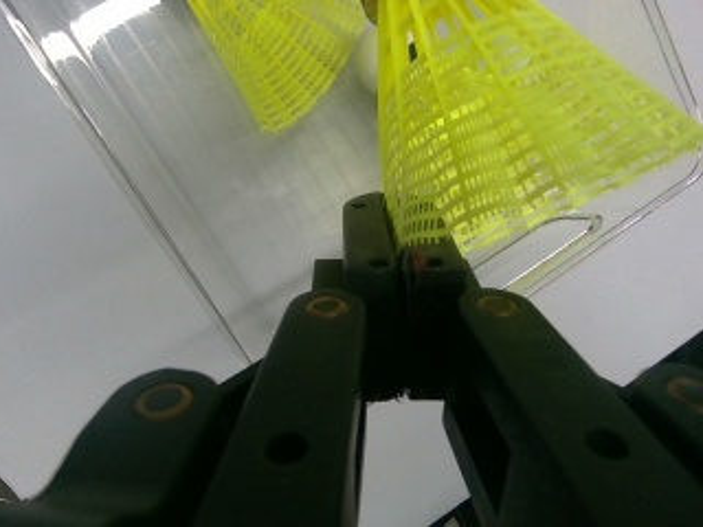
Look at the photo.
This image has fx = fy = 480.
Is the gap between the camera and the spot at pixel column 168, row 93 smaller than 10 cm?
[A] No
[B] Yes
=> [A] No
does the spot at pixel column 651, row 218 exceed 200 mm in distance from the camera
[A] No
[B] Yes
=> [B] Yes
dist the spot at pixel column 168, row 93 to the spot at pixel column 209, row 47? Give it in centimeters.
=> 2.4 cm
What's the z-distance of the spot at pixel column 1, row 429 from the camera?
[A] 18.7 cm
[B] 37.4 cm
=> [A] 18.7 cm
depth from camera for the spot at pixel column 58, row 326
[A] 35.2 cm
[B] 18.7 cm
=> [B] 18.7 cm
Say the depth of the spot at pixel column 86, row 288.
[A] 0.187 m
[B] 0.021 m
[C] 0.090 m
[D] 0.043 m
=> [A] 0.187 m
